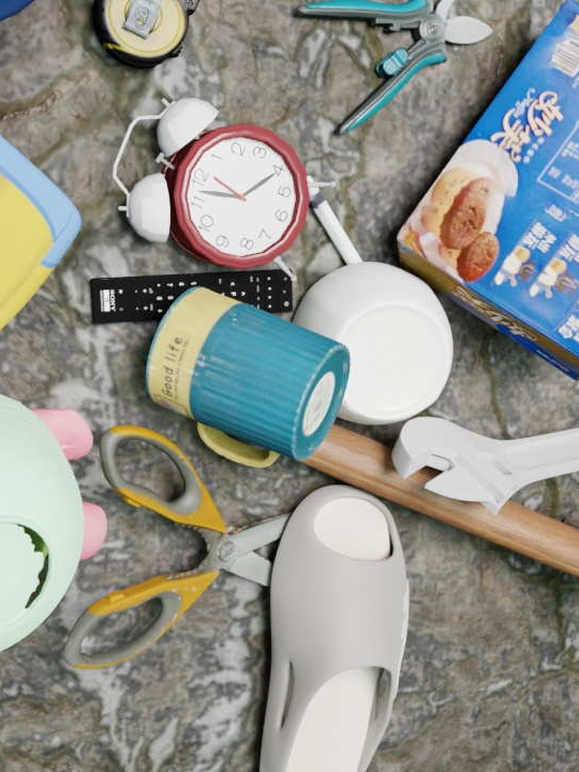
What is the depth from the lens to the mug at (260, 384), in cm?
63.5
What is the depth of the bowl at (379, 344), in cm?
67.6
